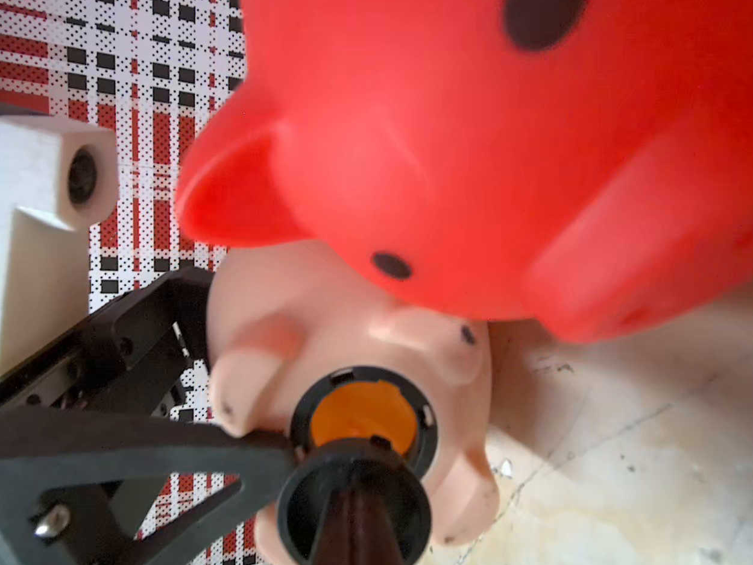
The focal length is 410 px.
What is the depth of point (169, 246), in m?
0.62
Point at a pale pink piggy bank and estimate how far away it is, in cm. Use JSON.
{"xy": [332, 360], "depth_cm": 11.5}
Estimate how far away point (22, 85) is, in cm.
53.4
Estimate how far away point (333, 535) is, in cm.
7.8
